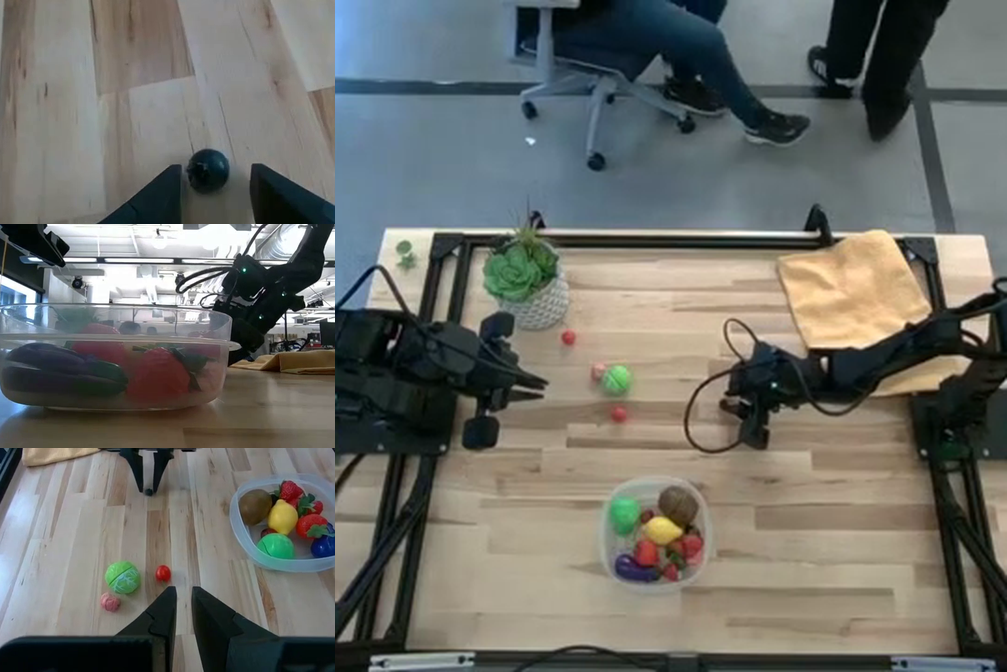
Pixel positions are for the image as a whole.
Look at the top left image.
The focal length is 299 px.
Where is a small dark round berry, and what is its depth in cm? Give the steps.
Location: (208, 170)
Edge pixels: (207, 149), (207, 193)
Size in pixels = 193 - 149 = 44 px
Real size ≈ 1.6 cm
Depth = focal length * real size / size in pixels = 299 * 1.6 / 44 = 10.9 cm
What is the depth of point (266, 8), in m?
0.146
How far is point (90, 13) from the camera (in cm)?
15.0
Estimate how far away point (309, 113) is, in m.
0.124
